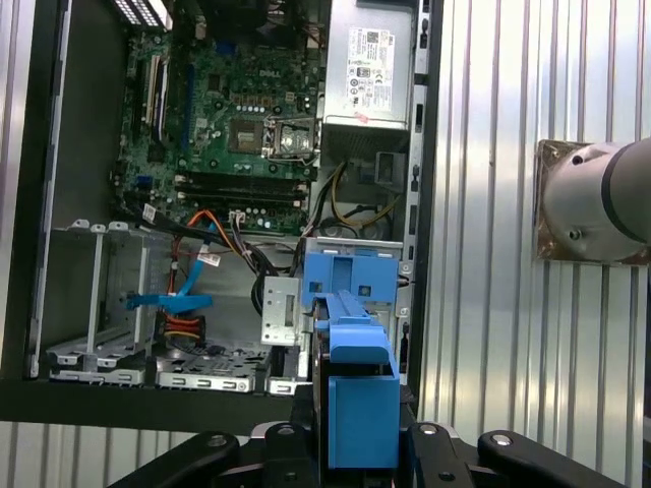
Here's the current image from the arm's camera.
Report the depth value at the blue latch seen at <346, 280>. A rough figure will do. Approx. 14 inches
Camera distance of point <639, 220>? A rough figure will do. Approx. 16 inches
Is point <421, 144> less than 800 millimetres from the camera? Yes
